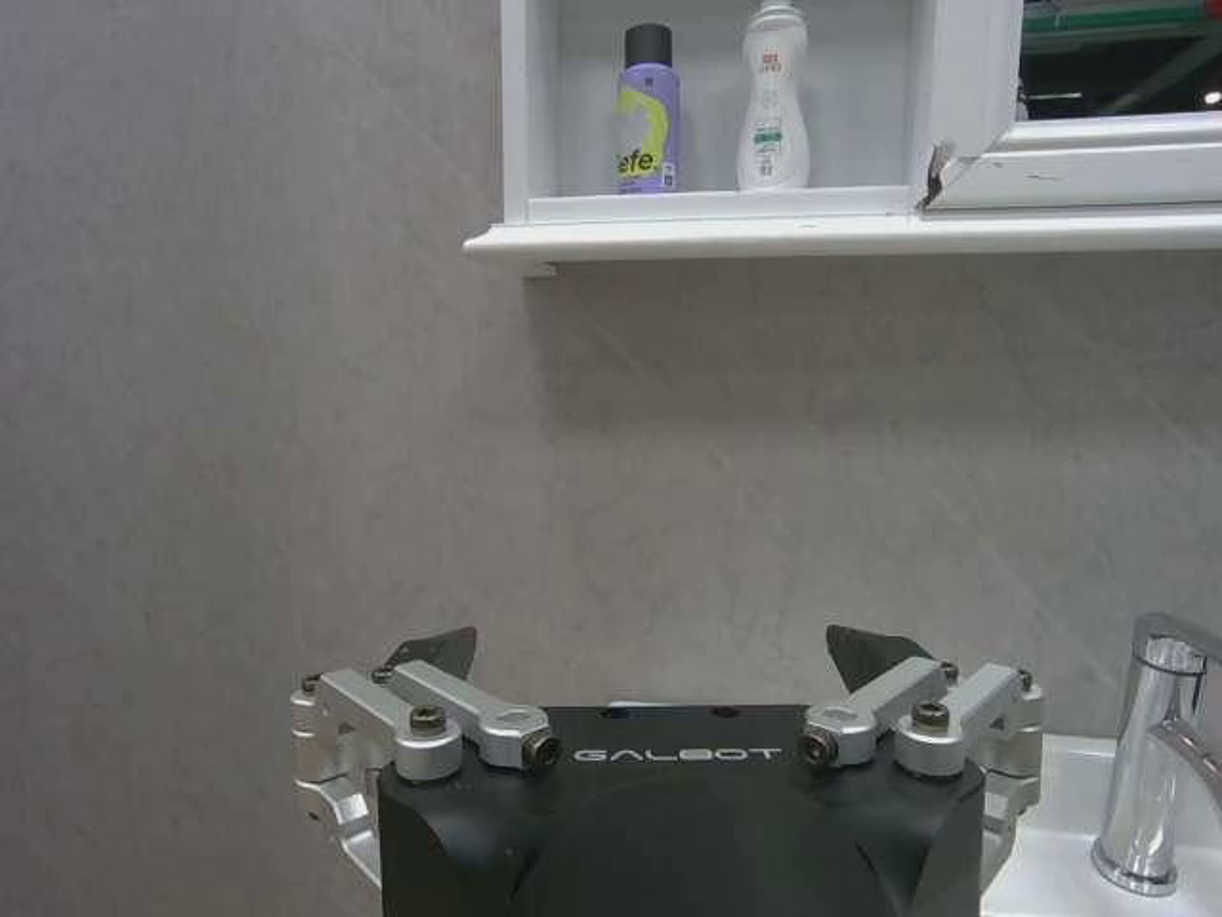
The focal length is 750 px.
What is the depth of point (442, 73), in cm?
60.7
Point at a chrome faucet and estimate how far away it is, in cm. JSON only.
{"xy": [1173, 650], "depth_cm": 47.6}
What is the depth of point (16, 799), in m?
0.803
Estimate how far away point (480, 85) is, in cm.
60.2
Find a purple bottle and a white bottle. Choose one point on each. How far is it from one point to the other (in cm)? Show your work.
Purple bottle: at (646, 151), depth ~ 51.9 cm
White bottle: at (774, 148), depth ~ 49.7 cm
Difference in the image plane ~ 8.5 cm
Depth difference = 51.9 - 49.7 = 2.2 cm
Total distance = sqrt(difference in the image plane**2 + depth difference**2) = sqrt(8.5**2 + 2.2**2) = 8.8 cm
